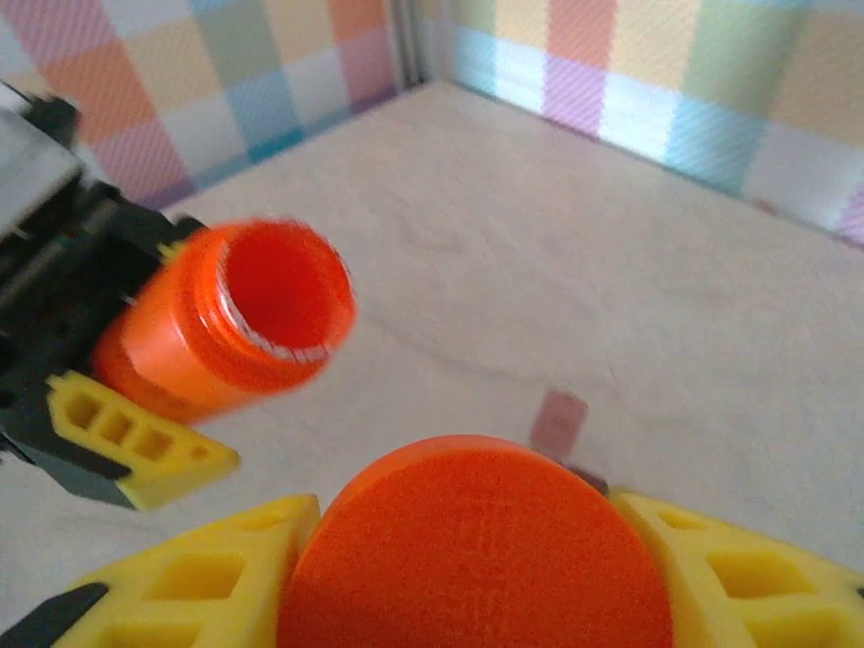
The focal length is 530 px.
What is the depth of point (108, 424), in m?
0.169
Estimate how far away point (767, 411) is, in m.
0.365
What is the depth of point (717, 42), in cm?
46.9
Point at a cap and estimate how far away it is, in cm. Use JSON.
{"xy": [471, 533], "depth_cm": 6.5}
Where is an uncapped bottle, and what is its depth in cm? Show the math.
Location: (223, 330)
Opposite edges: (163, 267), (303, 383)
Apparent size = √((303 - 163)² + (383 - 267)²) = 182 px
Physical size ≈ 4.8 cm
Distance from the camera = focal length × physical size / apparent size = 530 × 4.8 / 182 = 14.0 cm
